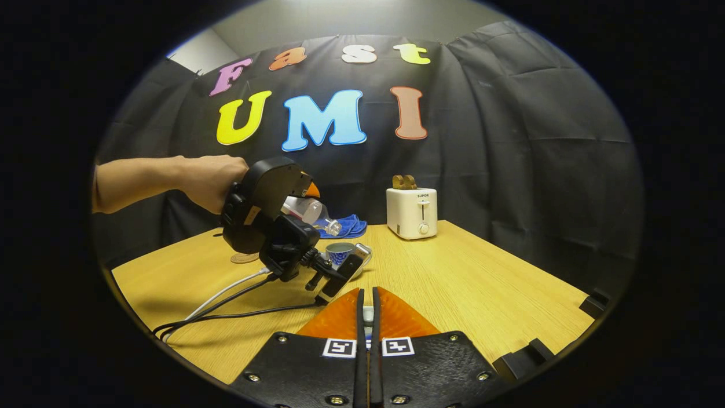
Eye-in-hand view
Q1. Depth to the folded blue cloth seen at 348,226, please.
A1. ~25.8 in

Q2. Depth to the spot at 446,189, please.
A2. ~30.2 in

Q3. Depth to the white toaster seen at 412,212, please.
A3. ~20.6 in

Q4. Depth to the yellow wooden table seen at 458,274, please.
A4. ~11.8 in

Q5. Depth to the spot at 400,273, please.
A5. ~13.4 in

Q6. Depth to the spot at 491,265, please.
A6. ~11.8 in

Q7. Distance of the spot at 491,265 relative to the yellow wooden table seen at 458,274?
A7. ~3.5 in

